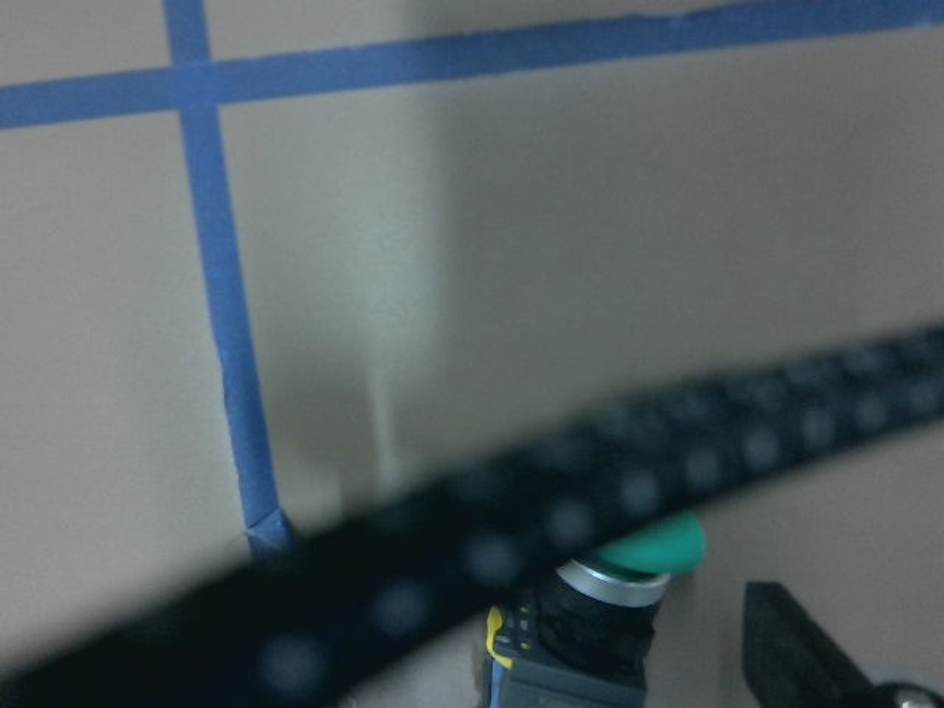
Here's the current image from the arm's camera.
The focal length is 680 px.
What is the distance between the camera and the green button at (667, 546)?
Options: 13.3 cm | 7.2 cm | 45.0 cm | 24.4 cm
13.3 cm

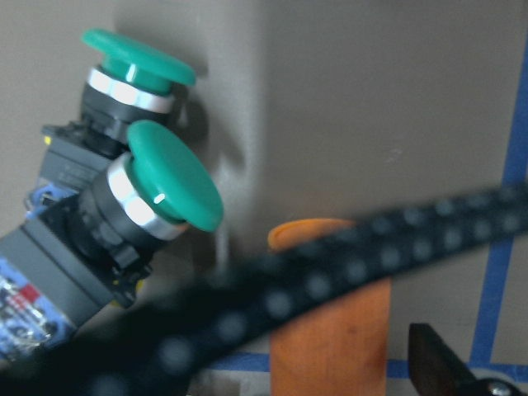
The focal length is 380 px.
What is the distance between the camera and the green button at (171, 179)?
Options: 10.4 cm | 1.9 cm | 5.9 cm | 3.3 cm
10.4 cm

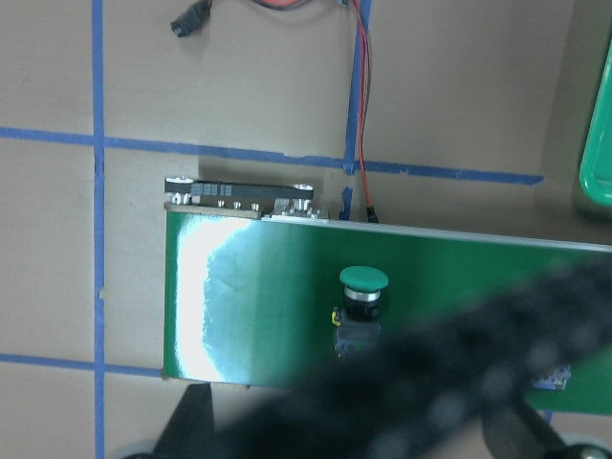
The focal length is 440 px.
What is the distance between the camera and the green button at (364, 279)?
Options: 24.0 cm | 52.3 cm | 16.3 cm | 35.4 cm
35.4 cm

